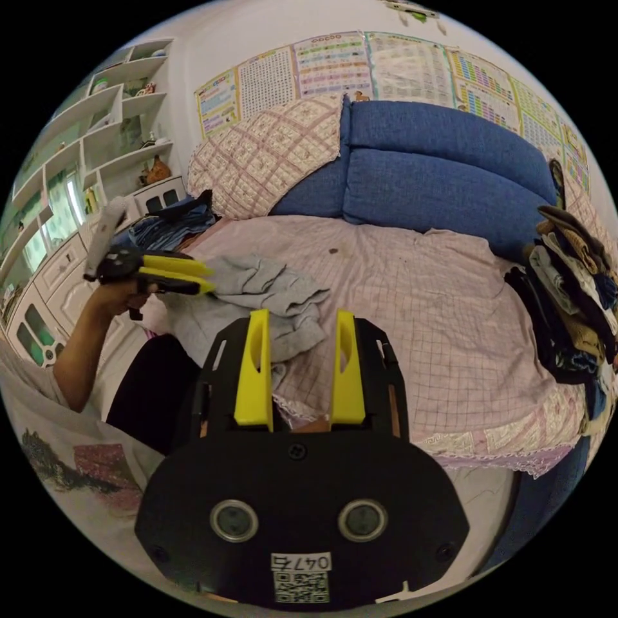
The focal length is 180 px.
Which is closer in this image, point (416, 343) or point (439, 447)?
point (439, 447)

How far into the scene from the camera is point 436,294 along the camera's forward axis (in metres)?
0.50

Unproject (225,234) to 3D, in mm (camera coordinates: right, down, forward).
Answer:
(-533, -516, 1004)

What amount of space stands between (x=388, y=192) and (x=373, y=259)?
1.410 ft

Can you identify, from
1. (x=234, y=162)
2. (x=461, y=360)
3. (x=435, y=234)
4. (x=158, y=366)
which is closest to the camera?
(x=461, y=360)

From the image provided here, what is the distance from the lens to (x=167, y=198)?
1434mm

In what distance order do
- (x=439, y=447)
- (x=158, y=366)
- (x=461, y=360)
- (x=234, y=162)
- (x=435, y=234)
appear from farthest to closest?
(x=234, y=162) > (x=435, y=234) > (x=158, y=366) > (x=461, y=360) > (x=439, y=447)

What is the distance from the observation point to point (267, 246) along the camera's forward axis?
0.79 m

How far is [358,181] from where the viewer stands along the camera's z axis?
2.562 ft

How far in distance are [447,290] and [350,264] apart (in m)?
0.36

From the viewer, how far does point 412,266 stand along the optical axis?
2.023 feet

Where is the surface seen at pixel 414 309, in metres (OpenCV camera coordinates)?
(0.299, -0.018, 0.465)

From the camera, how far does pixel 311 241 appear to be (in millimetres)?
786

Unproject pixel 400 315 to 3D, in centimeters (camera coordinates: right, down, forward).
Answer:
(24.8, -0.3, 45.9)

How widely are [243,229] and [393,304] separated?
97.6 centimetres

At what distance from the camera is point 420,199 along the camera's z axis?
2.214 feet

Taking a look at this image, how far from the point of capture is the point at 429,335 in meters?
0.39

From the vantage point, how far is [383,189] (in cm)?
72.9

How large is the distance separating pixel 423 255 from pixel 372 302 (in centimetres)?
41.4

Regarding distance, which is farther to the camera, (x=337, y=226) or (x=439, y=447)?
(x=337, y=226)

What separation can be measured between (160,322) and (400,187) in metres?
1.22

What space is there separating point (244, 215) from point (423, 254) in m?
1.17
